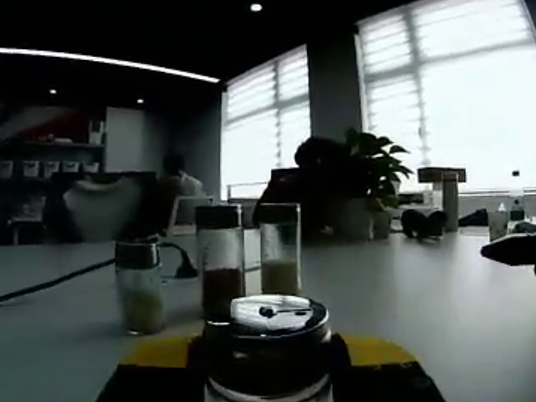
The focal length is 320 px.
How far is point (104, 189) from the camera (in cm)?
105.6
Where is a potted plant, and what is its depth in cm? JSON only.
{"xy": [378, 171], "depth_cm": 99.0}
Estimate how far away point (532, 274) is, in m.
0.365
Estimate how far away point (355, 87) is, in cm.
274.9
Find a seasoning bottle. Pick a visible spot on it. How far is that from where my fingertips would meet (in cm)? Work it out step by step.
Where the fingertips would meet: pixel (265, 319), depth ≈ 12.4 cm
Seasoning bottle: pixel (219, 221), depth ≈ 33.2 cm
Forward = object depth - fingertip depth = 33.2 - 12.4 = 20.8 cm
Right of the fingertips ≈ -5.3 cm
Down from the fingertips ≈ -2.6 cm
Straight-line distance = sqrt(forward^2 + right^2 + down^2) = sqrt(20.8^2 + (-5.3)^2 + (-2.6)^2) = 21.6 cm
